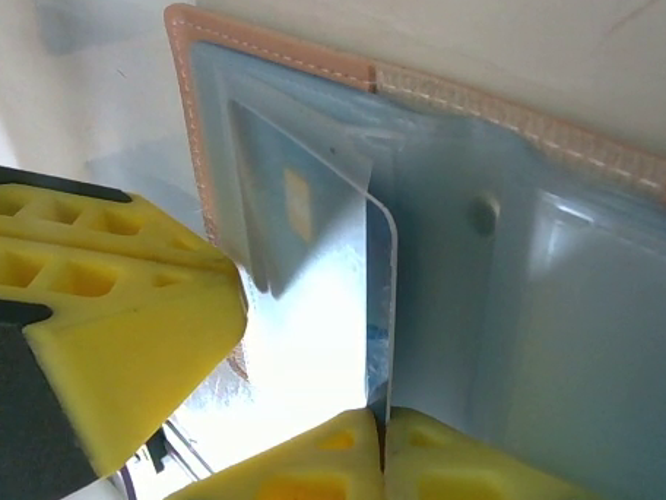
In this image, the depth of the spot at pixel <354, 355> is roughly 4.9 in.
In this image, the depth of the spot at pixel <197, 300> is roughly 4.5 in.
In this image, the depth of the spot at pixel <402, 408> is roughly 3.5 in.
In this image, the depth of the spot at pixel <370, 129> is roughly 3.5 in.
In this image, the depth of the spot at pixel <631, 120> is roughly 2.3 in.
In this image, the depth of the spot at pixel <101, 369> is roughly 4.0 in.
